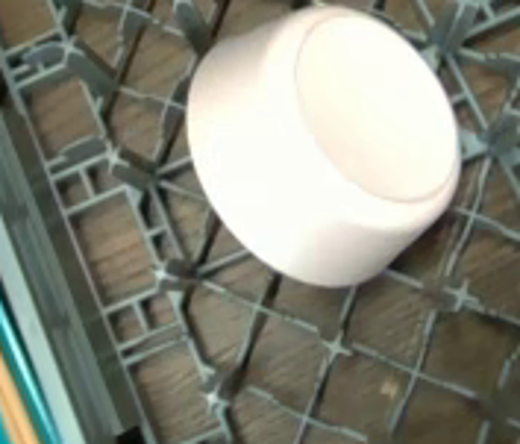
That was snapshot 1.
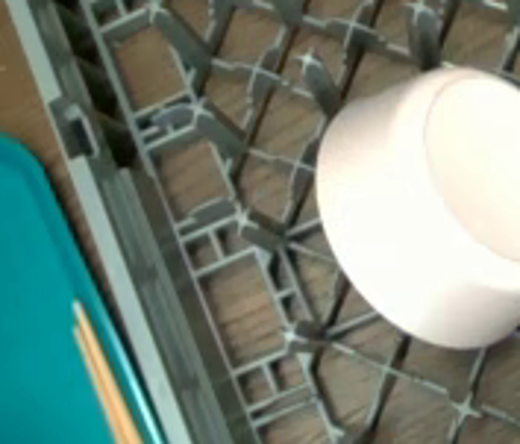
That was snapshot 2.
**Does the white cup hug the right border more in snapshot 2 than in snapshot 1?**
Yes

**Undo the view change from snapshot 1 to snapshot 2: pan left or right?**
Right

